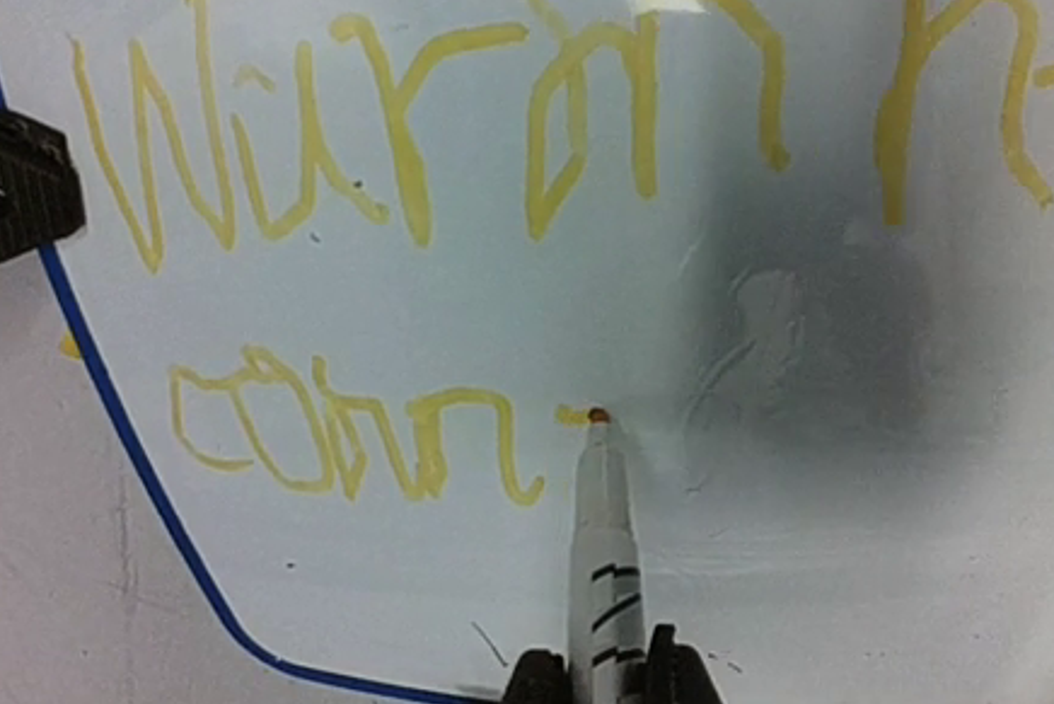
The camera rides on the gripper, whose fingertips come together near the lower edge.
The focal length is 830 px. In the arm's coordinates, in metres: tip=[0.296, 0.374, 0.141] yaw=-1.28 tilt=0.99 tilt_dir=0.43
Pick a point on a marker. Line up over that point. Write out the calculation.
Marker: pixel (607, 632)
Spot straight below the gripper: (702, 683)
Gap right in the image ≈ -0.001 m
Gap up in the image ≈ 0.007 m
Image right, in the arm's axes = (cos(yaw), sin(yaw)) = (cos(-1.28), sin(-1.28)) = (0.287, -0.958)
Image up, in the arm's axes = (-sin(yaw), cos(yaw)) = (0.958, 0.287)
Move = gap right * image right + gap up * image up = -0.001 * (0.287, -0.958) + 0.007 * (0.958, 0.287) = (0.006, 0.003) m
Target = tip + move = (0.296, 0.374) + (0.006, 0.003) = (0.302, 0.377) m
Distance to move = sqrt(0.006^2 + 0.003^2) = 0.007 m
Lined up to begin with (within 0.02 m)? 0.007 < 0.02, so yes
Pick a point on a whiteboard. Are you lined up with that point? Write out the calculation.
Whiteboard: pixel (876, 117)
Spot straight below the gripper: (702, 683)
Gap right in the image ≈ 0.040 m
Gap up in the image ≈ 0.074 m
Image right, in the arm's axes = (cos(yaw), sin(yaw)) = (cos(-1.28), sin(-1.28)) = (0.287, -0.958)
Image up, in the arm's axes = (-sin(yaw), cos(yaw)) = (0.958, 0.287)
Move = gap right * image right + gap up * image up = 0.040 * (0.287, -0.958) + 0.074 * (0.958, 0.287) = (0.082, -0.017) m
Target = tip + move = (0.296, 0.374) + (0.082, -0.017) = (0.378, 0.357) m
Distance to move = sqrt(0.082^2 + (-0.017)^2) = 0.084 m
Lined up (within 0.02 m)? 0.084 >= 0.02, so no
